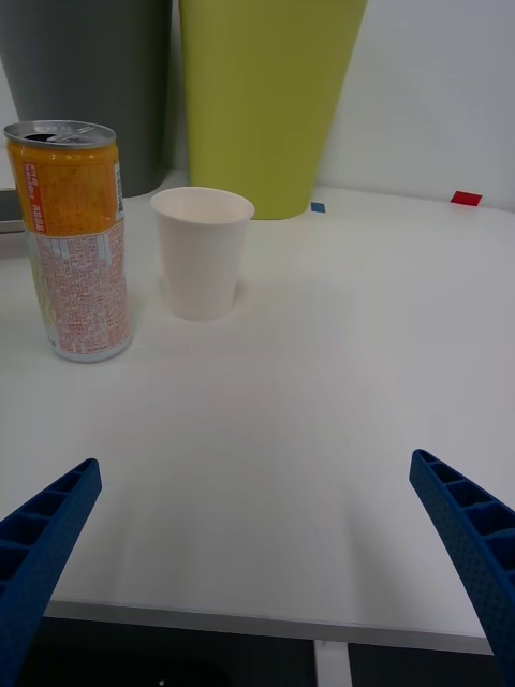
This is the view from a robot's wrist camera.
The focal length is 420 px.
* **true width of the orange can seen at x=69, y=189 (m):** 0.051
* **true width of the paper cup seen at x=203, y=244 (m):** 0.058
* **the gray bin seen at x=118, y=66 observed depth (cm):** 42.4
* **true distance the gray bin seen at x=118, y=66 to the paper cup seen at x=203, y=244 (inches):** 11.2
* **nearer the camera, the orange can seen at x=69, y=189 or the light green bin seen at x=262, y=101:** orange can
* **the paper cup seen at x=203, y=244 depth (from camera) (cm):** 27.5
